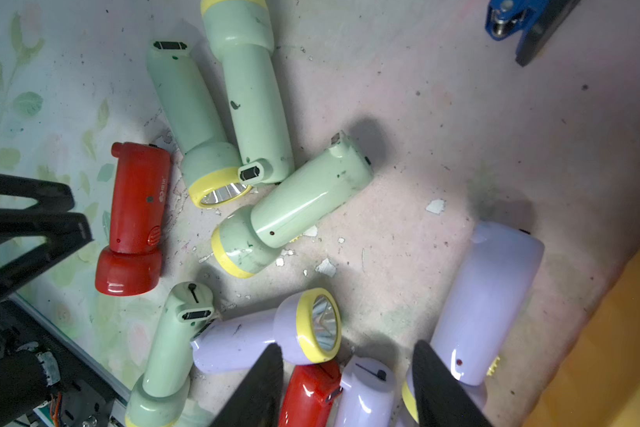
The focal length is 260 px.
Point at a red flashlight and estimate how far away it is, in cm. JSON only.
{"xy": [128, 269], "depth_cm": 22.8}
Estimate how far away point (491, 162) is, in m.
0.17
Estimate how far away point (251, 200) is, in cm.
22.5
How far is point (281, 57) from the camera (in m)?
0.21
